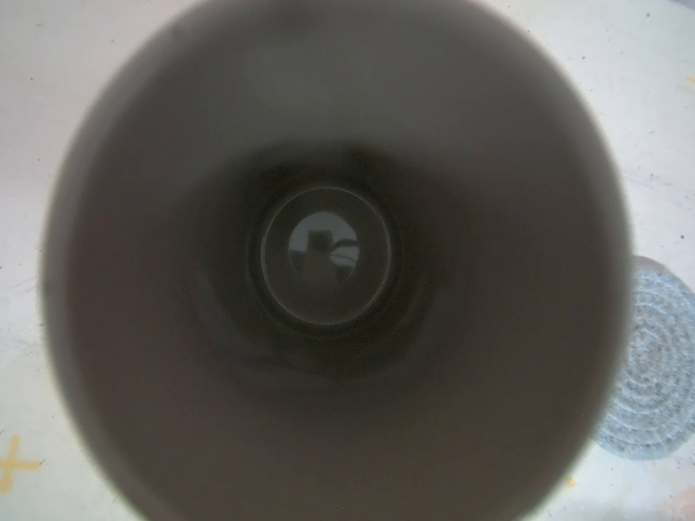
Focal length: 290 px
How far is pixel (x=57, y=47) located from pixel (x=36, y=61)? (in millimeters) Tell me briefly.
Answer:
The segment joining pixel (x=57, y=47) and pixel (x=36, y=61) has a length of 12 millimeters.
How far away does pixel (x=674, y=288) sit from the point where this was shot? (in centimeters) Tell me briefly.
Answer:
The estimated depth of pixel (x=674, y=288) from the camera is 19.3 centimeters.
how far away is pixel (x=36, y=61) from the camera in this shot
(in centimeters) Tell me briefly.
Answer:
The camera sees pixel (x=36, y=61) at a depth of 14.0 centimeters.
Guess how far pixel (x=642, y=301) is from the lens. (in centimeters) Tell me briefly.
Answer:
The distance between the lens and pixel (x=642, y=301) is 18.8 centimeters.
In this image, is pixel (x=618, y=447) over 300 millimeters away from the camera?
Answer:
No.
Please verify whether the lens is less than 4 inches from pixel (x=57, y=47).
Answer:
No.
